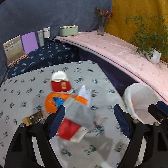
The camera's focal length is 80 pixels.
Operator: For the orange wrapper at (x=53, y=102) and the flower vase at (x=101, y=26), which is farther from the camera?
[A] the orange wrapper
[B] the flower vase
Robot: B
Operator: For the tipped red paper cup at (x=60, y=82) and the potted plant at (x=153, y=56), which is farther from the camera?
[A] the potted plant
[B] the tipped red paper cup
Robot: A
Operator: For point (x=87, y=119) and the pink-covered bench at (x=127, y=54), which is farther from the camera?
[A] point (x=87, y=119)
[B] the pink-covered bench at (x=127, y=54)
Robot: B
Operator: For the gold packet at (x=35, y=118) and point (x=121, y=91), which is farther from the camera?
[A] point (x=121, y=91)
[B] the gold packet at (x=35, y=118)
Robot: A
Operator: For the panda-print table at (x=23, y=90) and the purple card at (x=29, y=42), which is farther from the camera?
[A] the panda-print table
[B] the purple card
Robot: B
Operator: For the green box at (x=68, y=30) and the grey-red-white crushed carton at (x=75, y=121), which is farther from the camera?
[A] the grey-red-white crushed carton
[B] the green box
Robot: B
